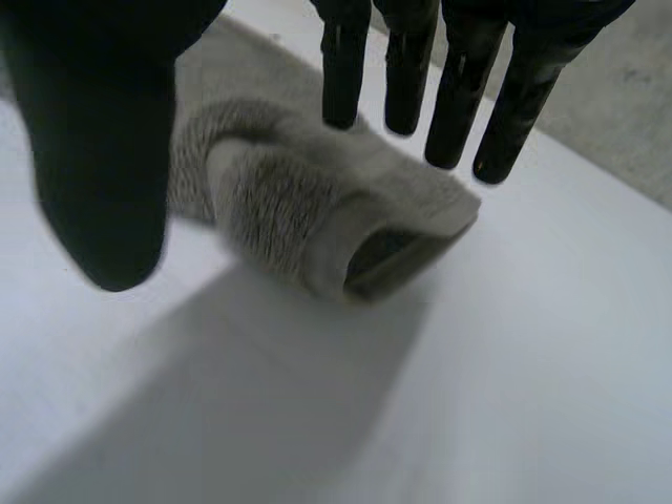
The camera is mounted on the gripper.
> What is the depth value of the spot at pixel (615, 47)? No need to be exact. Don't use digits.
Forty-nine centimetres.
> Which object has the greater depth, the spot at pixel (444, 51) or the spot at pixel (663, 236)?
The spot at pixel (444, 51).
> Is it the case that the spot at pixel (385, 36) is closer to the camera than the spot at pixel (593, 219)?
Nope.
